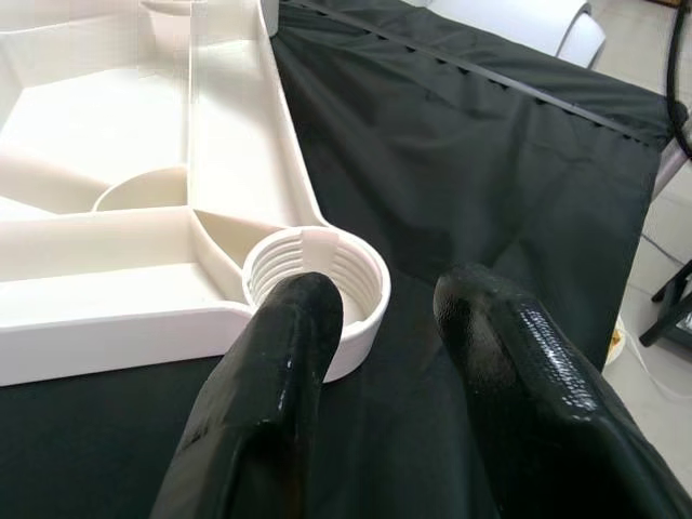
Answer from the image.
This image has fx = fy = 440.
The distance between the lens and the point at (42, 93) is 11.1 inches.
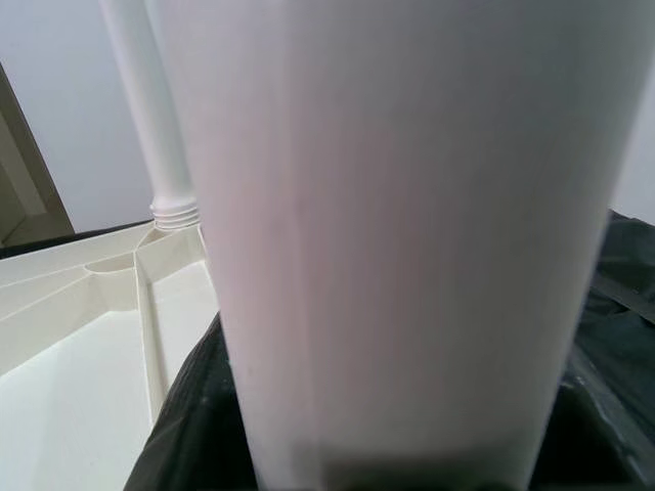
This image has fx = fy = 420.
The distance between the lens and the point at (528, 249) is 1.9 inches.
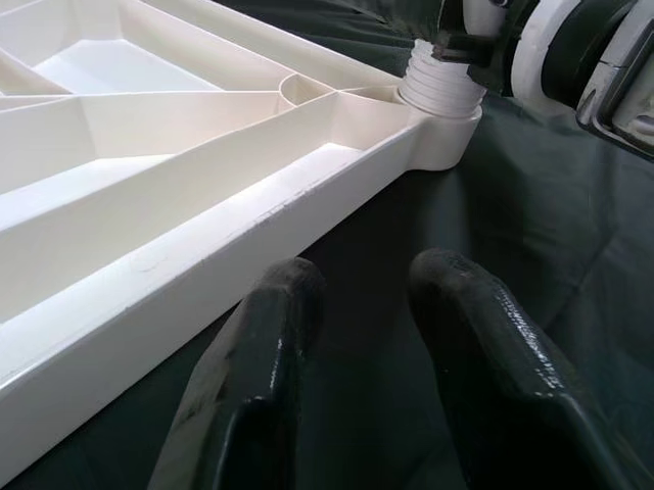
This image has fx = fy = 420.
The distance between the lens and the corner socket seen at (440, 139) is 9.3 inches.
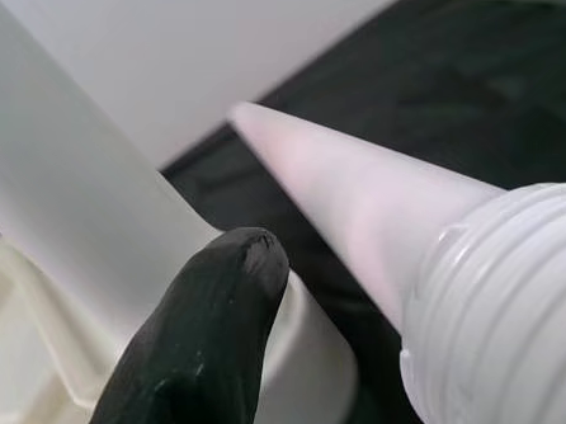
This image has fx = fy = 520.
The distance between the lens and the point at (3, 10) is 4.7 inches.
